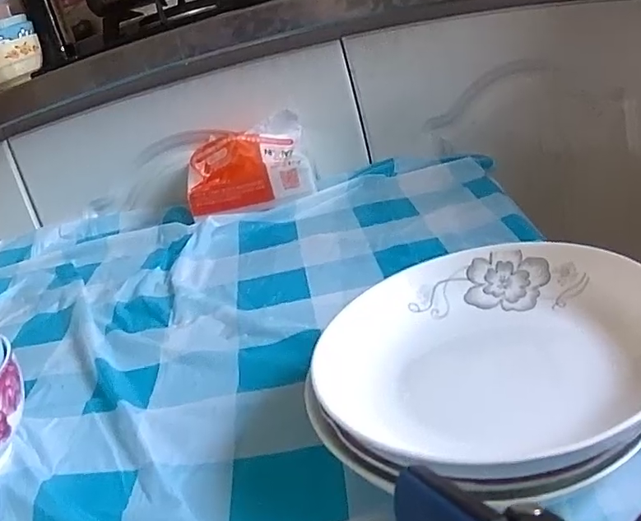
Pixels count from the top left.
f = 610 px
**Question:** Give the 3D distance separating the spot at 289,417 and the spot at 465,267.
**Answer:** 12.7 centimetres.

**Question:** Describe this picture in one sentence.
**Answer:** A stack of white plates, the top one with a grey flower design, sits on a blue and white checked tablecloth, with an orange and white plastic packet near the back edge.

**Question:** What's the distance between the point located at 507,281 and the spot at 583,153?
**Answer:** 40.5 centimetres.

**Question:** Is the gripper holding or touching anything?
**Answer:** A dark tip at the bottom edge is right by the stack of plates, but it isn't clear whether it is touching or holding them.

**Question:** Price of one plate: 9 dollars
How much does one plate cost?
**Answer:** One plate costs 9 dollars.

